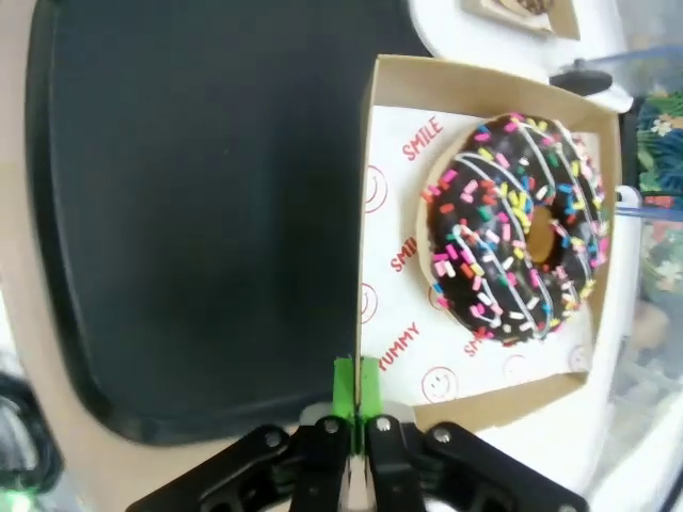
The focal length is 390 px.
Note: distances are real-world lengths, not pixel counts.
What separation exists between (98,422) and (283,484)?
0.642 ft

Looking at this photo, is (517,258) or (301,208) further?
(301,208)

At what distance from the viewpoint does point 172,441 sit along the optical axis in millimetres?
229

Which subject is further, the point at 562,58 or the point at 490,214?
the point at 562,58

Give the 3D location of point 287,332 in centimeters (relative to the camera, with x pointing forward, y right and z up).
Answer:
(23.5, -2.9, -3.9)

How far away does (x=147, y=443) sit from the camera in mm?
225

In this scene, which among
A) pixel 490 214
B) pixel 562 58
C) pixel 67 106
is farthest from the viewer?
pixel 562 58

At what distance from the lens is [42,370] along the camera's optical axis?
7.87 inches

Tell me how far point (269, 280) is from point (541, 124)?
16.7 centimetres

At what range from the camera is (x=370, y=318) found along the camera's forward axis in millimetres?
156

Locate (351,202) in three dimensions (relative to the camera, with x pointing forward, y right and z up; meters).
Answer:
(0.231, 0.010, 0.040)

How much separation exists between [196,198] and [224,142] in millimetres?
36

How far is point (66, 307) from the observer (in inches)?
7.89

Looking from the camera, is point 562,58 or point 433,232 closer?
point 433,232

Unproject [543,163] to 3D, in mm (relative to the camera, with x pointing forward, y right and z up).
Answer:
(135, 82, 41)

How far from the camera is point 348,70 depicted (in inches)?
8.58

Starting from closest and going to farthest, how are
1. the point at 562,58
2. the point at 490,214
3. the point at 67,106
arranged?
the point at 490,214
the point at 67,106
the point at 562,58

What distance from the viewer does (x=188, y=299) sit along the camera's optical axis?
219 millimetres

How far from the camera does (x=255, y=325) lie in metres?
0.23

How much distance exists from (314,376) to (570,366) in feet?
0.52

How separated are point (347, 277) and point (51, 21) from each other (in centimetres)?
26.5

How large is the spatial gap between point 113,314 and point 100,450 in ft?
0.34

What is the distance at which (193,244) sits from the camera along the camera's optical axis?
0.21 metres
